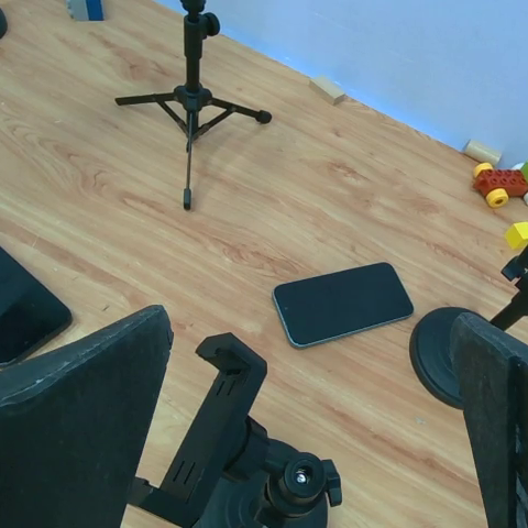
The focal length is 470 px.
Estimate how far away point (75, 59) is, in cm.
61.4
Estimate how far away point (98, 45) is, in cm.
64.1
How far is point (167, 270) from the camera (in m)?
0.477
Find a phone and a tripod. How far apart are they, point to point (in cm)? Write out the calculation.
Phone: pixel (333, 305), depth ≈ 49.3 cm
Tripod: pixel (200, 22), depth ≈ 45.7 cm
Offset in the image plane ≈ 30.7 cm
Depth offset = 49.3 - 45.7 = 3.6 cm
Distance = √(offset in the image plane² + depth offset²) = √(30.7² + 3.6²) = 30.9 cm
